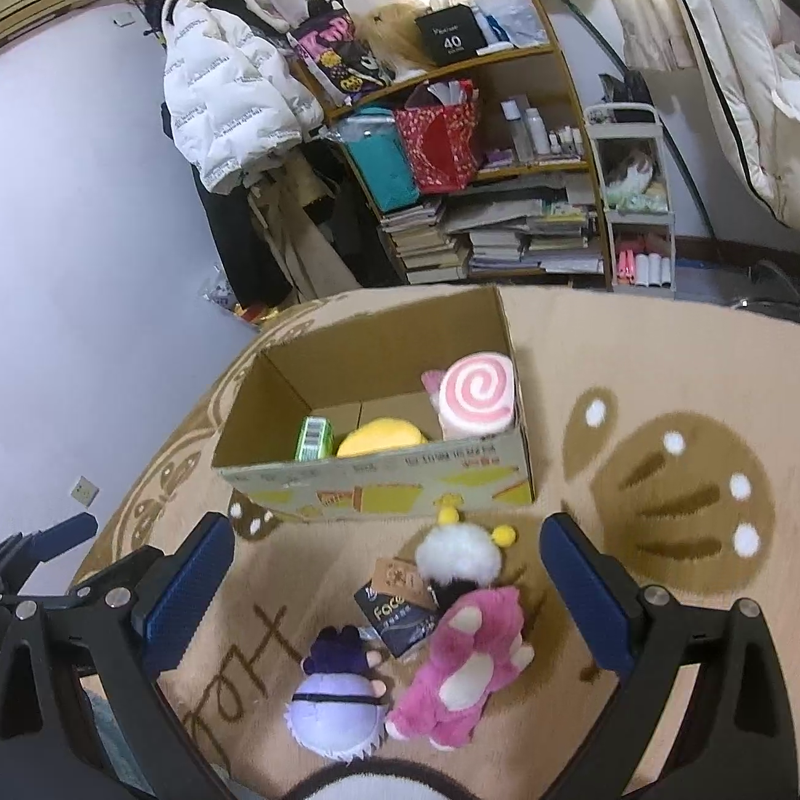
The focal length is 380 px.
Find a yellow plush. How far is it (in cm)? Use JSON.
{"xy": [383, 434], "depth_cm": 32.5}
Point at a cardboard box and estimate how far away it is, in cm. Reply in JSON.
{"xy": [356, 370], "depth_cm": 38.1}
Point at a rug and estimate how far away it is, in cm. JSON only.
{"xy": [708, 442], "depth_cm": 22.9}
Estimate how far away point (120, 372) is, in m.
1.070
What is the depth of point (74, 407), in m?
0.955
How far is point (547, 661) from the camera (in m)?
0.195
